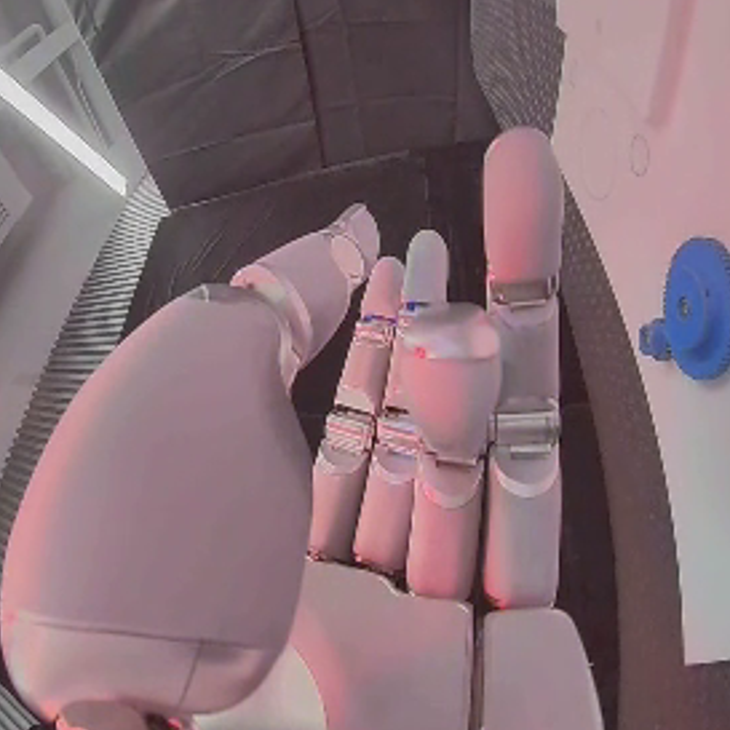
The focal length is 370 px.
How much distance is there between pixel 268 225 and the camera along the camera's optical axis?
123.5 centimetres

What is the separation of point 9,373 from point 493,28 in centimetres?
214.7

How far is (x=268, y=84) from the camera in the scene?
1.063 metres

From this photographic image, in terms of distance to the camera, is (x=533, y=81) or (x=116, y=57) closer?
(x=533, y=81)

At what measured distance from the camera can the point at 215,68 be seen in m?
0.994

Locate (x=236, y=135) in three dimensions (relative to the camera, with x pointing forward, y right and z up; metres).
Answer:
(1.187, -0.451, 0.690)

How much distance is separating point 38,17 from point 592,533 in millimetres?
3292

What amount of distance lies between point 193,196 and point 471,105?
3.758 ft

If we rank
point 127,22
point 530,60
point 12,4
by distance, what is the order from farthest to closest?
1. point 12,4
2. point 127,22
3. point 530,60

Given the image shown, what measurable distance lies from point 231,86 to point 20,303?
1.503 metres

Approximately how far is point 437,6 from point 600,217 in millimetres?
996

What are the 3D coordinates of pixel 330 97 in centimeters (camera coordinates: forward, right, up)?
(112.2, -9.1, 73.3)

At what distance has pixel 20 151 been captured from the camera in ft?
4.342

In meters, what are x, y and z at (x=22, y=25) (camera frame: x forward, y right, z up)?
(1.161, -1.977, 1.711)

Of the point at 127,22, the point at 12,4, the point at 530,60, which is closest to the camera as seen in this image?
the point at 530,60

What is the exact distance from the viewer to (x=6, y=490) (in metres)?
0.942

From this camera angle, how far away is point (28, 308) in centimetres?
136.1

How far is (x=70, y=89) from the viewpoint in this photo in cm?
160.9

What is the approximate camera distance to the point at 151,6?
2.626 feet

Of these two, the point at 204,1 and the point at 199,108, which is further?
the point at 199,108

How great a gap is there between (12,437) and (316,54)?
6.108 ft

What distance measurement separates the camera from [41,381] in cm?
114.5
